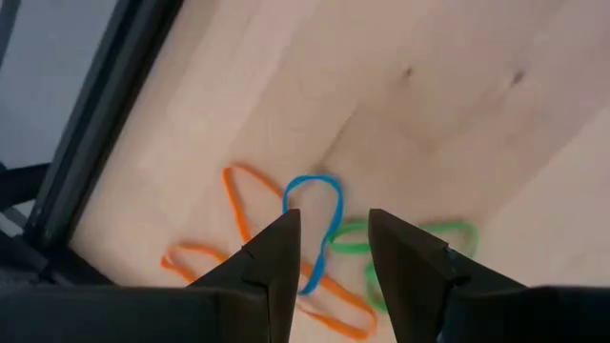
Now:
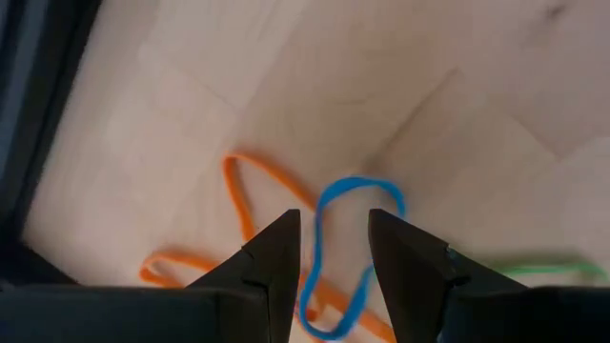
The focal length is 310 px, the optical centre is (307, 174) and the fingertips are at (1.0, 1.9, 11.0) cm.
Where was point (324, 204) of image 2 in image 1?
[288, 194]
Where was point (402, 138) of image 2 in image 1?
[335, 149]
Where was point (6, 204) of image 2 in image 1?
[62, 219]
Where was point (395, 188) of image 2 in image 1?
[335, 182]
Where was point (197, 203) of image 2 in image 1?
[205, 203]
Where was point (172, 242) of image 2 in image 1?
[186, 236]
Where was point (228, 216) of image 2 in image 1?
[226, 211]
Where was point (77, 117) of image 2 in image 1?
[122, 153]
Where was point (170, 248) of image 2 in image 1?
[184, 240]
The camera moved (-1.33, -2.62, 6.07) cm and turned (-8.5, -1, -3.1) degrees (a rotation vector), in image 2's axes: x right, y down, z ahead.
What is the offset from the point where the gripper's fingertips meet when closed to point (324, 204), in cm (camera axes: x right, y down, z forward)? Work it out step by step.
In image 1: (288, 194)
Lens distortion: small
Corrected for the turn = (288, 194) rotated by (8.5, 1, 3.1) degrees = (294, 147)
Shift in y = 147 - 204 = -57 px
Pixels from centre = 147 - 174 = -27 px
Depth = (focal length * move down - pixels from centre * move ahead) / shift = (310 * (-2.62) - (-27) * 6.07) / (-57) = (-812.2 - (-163.89)) / (-57) = -648.31 / (-57) = 11.4 cm
Right of the camera = (x - centre x) * depth / focal length = (324 - 307) * 11.4 / 310 = 0.6 cm
Down from the camera = (y - centre y) * depth / focal length = (204 - 174) * 11.4 / 310 = 1.1 cm
From the fingertips = (right, down, depth) - fingertips = (0.6, 1.1, 11.4) - (1.0, 1.9, 11.0) = (-0.4, -0.8, 0.4) cm
Would closing now pinch that exact spot? maybe
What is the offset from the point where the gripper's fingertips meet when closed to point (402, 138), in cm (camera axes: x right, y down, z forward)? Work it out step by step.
In image 1: (335, 149)
Lens distortion: small
Corrected for the turn = (335, 149) rotated by (8.5, 1, 3.1) degrees = (344, 103)
Shift in x = 344 - 402 = -58 px
Pixels from centre = 344 - 307 = 37 px
Depth = (focal length * move right - pixels from centre * move ahead) / shift = (310 * (-1.33) - 37 * 6.07) / (-58) = (-412.3 - 224.59) / (-58) = -636.89 / (-58) = 11.0 cm
Right of the camera = (x - centre x) * depth / focal length = (402 - 307) * 11.0 / 310 = 3.4 cm
Down from the camera = (y - centre y) * depth / focal length = (138 - 174) * 11.0 / 310 = -1.3 cm
From the fingertips = (right, down, depth) - fingertips = (3.4, -1.3, 11.0) - (1.0, 1.9, 11.0) = (2.4, -3.2, 0.0) cm
Would closing now pinch that exact spot? no
